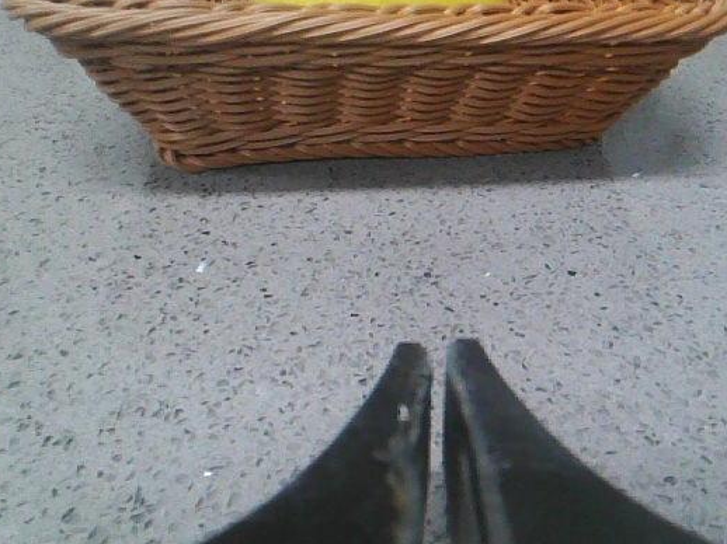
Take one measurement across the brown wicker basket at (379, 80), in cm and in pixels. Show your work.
Actual span ≈ 20.1 cm
Opposite edges: (55, 44), (703, 44)
Span in the image = 703 - 55 = 648 px
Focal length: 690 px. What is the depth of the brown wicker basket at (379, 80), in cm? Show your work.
Distance = focal length * actual span / span in the image = 690 * 20.1 / 648 = 21.4 cm
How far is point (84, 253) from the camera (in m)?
0.211
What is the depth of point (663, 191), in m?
0.258
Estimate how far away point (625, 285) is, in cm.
21.2
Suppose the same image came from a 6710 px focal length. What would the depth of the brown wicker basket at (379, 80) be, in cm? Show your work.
Distance = focal length * actual span / span in the image = 6710 * 20.1 / 648 = 208.1 cm
